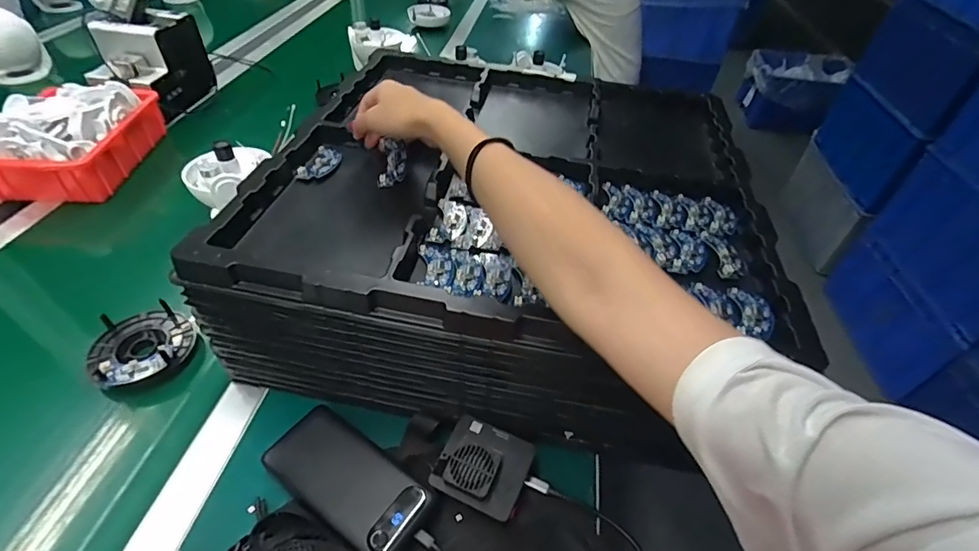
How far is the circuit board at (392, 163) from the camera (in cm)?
52.2
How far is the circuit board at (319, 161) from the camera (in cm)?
53.0
